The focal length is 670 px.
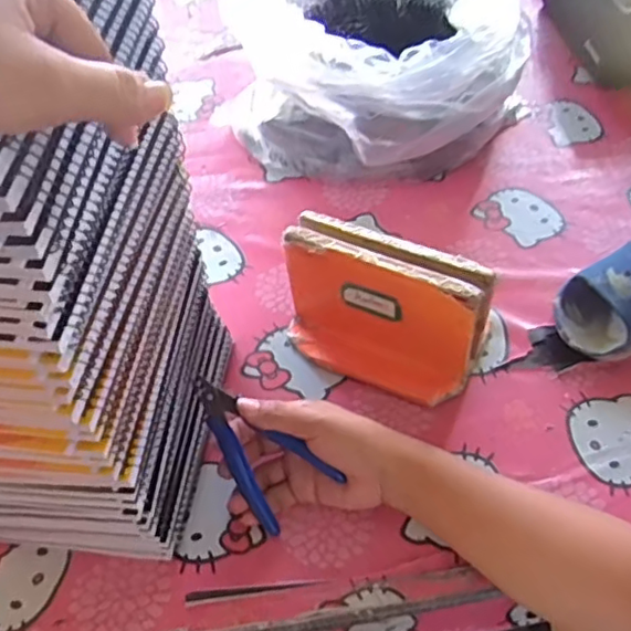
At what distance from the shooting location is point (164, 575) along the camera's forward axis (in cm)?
46.6

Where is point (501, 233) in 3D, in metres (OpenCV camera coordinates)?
(0.182, -0.080, 0.653)

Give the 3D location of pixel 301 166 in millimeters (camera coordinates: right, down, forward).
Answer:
(-14, -154, 714)

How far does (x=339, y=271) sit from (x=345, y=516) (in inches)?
7.24

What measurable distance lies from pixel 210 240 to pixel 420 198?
217mm

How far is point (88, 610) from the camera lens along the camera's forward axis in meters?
0.453

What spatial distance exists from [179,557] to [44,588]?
0.308 feet

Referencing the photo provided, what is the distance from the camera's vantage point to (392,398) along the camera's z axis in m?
0.546

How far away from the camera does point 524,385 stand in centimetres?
54.5

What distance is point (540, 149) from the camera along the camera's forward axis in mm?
725

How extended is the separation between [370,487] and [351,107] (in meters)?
0.328

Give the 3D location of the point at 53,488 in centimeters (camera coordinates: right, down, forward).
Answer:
(-15.4, 10.3, 39.9)

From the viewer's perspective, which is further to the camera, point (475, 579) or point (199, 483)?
point (199, 483)

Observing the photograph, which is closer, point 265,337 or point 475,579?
point 475,579

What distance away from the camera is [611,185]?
2.279ft

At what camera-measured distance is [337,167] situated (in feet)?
2.292

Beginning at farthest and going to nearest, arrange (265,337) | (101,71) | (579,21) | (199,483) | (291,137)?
(579,21)
(291,137)
(265,337)
(199,483)
(101,71)

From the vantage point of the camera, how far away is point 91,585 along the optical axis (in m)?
0.466

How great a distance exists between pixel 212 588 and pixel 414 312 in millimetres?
246

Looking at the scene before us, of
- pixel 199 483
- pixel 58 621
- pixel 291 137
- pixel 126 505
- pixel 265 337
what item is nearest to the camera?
pixel 126 505

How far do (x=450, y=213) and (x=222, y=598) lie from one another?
424mm

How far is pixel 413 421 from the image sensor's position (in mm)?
531

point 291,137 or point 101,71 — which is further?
point 291,137
